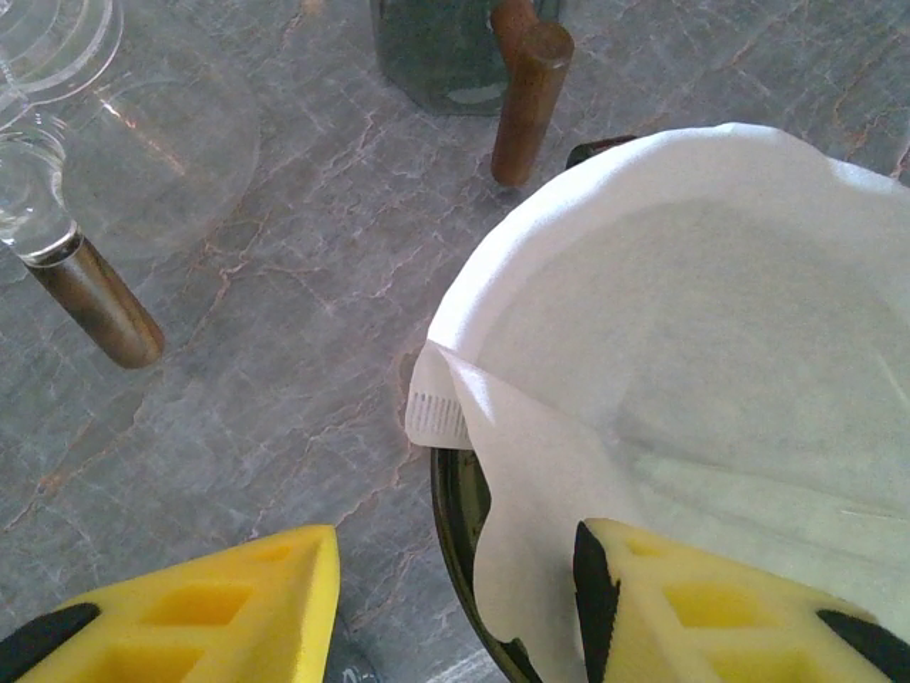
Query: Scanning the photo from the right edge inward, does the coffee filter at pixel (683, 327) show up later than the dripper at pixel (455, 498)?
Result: No
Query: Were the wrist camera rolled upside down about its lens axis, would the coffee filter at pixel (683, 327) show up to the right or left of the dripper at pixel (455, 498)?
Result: Left
